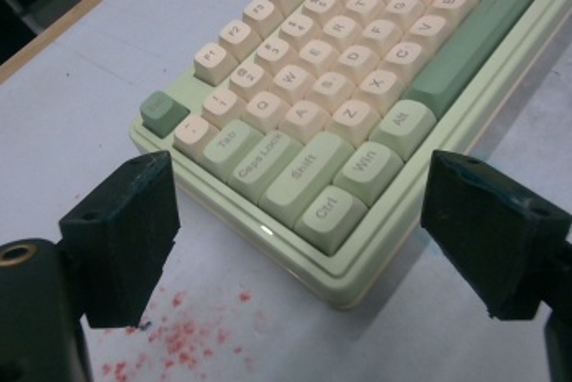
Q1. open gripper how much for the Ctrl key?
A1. Around 21 mm

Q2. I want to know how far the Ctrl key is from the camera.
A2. Around 124 mm

